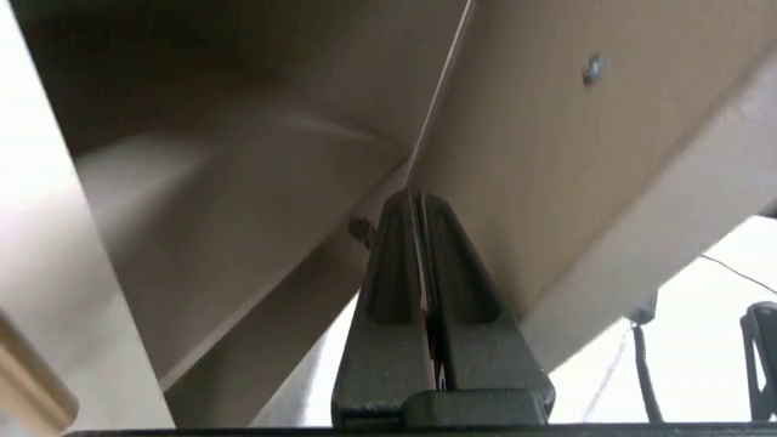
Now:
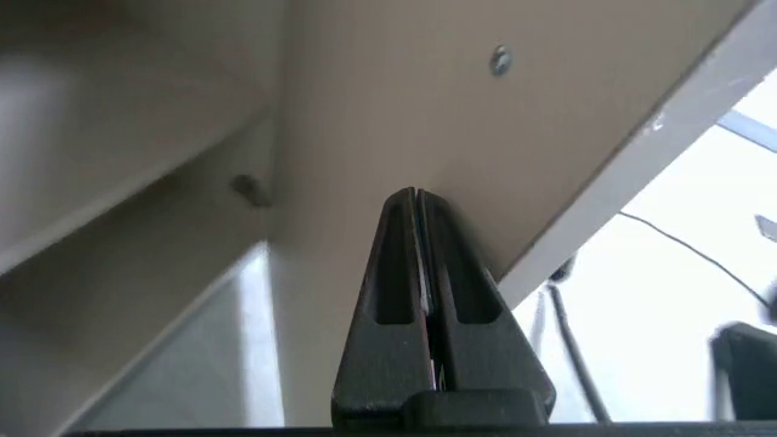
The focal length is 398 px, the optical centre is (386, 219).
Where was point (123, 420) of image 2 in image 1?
out of view
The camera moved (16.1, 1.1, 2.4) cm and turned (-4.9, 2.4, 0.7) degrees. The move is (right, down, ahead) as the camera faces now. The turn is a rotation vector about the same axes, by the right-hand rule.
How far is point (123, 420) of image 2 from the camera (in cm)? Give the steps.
In image 1: out of view, so can't triangulate
Depth ~ 54.4 cm
